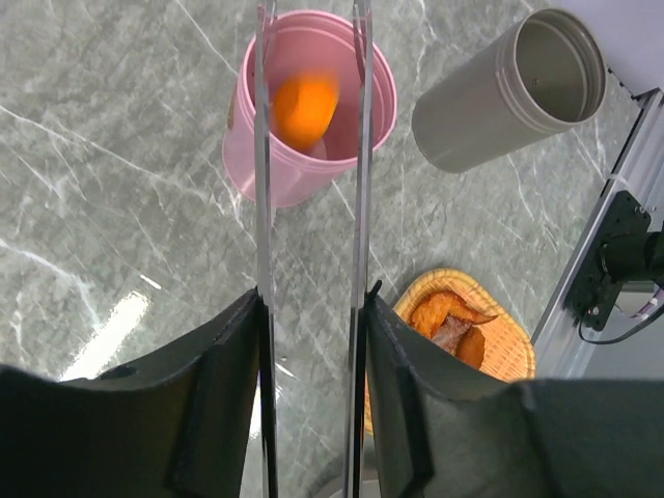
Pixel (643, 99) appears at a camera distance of 61.8 cm.
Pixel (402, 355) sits 8.7 cm from the camera.
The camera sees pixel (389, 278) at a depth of 44.3 cm.
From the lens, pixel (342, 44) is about 28.9 cm away.
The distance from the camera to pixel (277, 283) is 40.2 cm.
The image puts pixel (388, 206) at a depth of 44.9 cm.
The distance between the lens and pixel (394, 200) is 45.2 cm.
